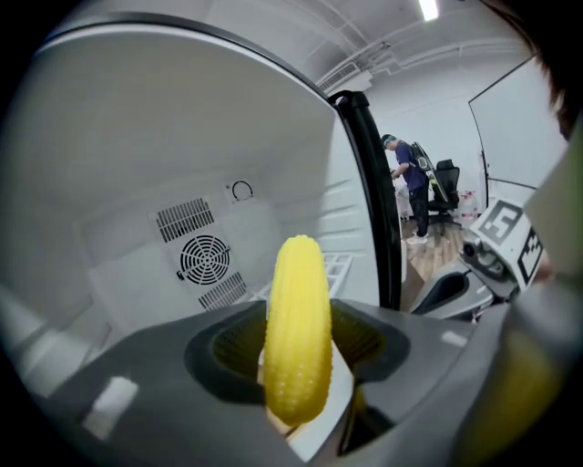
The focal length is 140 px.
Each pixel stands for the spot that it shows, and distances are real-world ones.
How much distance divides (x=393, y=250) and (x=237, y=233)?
11.68 inches

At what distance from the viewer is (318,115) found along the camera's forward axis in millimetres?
163

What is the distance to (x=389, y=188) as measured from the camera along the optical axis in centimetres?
19.0

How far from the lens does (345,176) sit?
19.9 centimetres

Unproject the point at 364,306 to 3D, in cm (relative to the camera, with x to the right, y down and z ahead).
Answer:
(4.1, 4.4, 6.9)

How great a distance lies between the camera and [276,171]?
0.873ft

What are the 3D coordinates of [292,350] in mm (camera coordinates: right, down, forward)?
(-1, 67, 63)

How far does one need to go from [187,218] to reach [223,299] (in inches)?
6.15

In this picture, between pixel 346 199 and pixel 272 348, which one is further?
pixel 346 199

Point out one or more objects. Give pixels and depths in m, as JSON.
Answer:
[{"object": "corn", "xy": [296, 320], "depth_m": 0.077}]

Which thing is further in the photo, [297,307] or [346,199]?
[346,199]

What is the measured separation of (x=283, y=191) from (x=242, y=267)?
0.18 m

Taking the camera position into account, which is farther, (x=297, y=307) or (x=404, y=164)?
(x=404, y=164)

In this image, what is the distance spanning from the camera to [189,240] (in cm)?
19.1

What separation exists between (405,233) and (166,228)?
287.0 cm

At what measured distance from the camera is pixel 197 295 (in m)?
0.19

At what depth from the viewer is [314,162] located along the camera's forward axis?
215 mm

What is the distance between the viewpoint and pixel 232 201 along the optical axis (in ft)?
0.84
